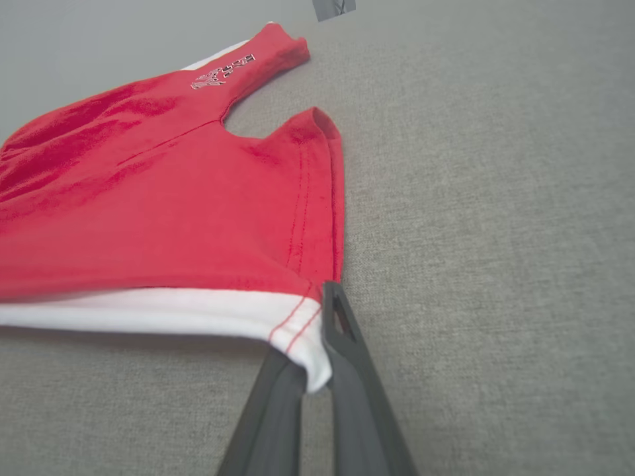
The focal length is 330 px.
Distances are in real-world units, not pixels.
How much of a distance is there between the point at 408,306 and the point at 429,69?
0.528ft

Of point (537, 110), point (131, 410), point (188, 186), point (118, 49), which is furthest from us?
point (118, 49)

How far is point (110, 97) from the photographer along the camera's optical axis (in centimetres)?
30.3

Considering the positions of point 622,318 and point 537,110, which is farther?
point 537,110

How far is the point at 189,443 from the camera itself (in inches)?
4.74

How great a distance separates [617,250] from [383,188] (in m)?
0.09

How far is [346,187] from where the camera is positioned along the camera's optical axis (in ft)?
0.55

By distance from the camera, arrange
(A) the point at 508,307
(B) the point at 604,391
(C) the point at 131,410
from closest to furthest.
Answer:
(B) the point at 604,391 → (A) the point at 508,307 → (C) the point at 131,410

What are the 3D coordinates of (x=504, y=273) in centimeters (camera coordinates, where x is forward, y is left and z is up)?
(12.0, -6.9, -1.3)

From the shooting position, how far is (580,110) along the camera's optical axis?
0.506 ft

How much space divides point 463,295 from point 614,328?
0.150 ft

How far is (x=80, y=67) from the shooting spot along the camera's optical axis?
0.68m

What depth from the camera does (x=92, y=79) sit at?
69.8 cm

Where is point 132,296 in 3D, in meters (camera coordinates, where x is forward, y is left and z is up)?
(0.139, 0.081, -0.026)

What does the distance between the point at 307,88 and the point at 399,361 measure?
20.2 cm

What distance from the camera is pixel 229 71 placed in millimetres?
279

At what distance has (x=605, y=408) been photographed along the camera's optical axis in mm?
89

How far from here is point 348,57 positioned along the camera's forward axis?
10.01 inches

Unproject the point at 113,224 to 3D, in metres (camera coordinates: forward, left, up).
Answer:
(0.188, 0.119, 0.008)

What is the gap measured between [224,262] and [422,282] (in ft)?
0.27

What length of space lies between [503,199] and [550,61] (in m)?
0.10

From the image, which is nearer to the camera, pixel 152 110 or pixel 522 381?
pixel 522 381
